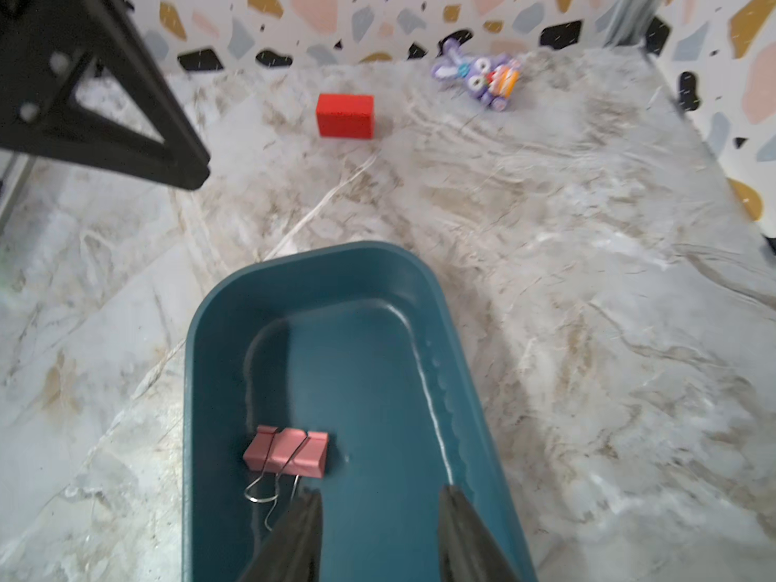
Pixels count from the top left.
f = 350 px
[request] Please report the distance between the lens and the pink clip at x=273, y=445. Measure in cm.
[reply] about 23.8 cm
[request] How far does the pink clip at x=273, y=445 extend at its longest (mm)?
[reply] about 53 mm
